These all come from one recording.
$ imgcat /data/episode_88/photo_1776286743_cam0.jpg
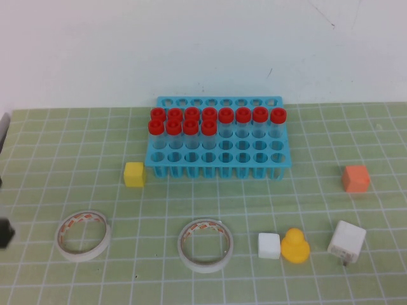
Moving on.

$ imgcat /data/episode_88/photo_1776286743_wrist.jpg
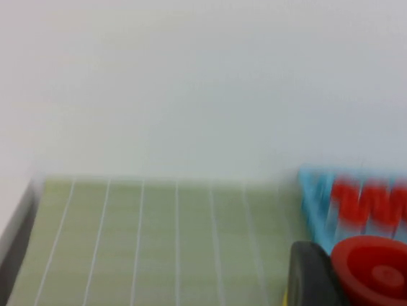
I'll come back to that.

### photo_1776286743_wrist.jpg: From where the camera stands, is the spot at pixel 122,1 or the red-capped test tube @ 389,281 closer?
The red-capped test tube @ 389,281.

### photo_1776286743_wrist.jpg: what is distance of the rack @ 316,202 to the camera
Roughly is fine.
Around 590 millimeters.

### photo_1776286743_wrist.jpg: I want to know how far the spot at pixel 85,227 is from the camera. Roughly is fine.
Around 591 millimeters.

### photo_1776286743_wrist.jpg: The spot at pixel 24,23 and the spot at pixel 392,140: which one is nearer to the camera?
The spot at pixel 24,23.

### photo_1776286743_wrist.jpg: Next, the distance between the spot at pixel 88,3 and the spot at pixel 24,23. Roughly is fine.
Around 87 millimeters.

